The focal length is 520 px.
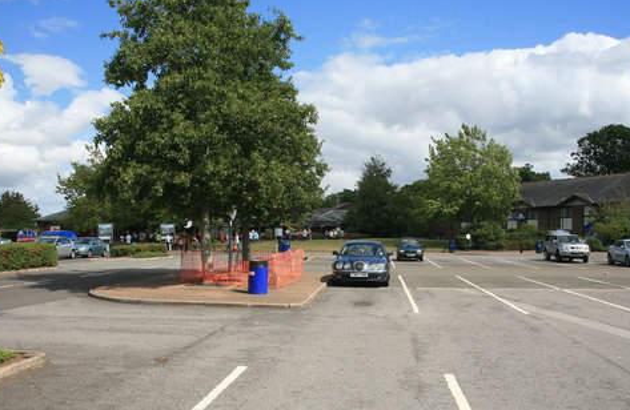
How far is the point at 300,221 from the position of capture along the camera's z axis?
23778mm

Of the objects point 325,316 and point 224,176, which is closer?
point 325,316

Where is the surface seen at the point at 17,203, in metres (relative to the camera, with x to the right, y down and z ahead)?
(-41.15, -0.27, 71.63)

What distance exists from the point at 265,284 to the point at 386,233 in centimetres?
6132

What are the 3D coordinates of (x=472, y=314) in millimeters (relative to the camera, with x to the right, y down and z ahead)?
(3413, 2395, 11402)

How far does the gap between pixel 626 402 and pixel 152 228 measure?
61.4 m

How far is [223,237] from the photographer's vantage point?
52.9 metres

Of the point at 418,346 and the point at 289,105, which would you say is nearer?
the point at 418,346

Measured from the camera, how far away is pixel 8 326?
31.2 ft

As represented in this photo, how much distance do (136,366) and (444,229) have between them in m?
75.4

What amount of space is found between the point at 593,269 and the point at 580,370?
71.3ft

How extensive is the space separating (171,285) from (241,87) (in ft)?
21.5

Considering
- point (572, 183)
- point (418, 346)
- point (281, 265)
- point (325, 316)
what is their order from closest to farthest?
point (418, 346), point (325, 316), point (281, 265), point (572, 183)

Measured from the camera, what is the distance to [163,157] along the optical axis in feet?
46.6

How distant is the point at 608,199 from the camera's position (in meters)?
64.0

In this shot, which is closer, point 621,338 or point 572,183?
point 621,338

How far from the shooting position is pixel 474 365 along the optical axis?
22.7 ft

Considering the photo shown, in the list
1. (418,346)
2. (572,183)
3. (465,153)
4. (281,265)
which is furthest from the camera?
(572,183)

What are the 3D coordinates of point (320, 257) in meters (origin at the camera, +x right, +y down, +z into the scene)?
(0.38, 3.94, 39.07)

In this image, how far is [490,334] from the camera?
9.12 metres

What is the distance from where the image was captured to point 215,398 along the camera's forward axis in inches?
211

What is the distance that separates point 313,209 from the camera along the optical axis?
2360 centimetres

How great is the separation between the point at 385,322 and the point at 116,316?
223 inches
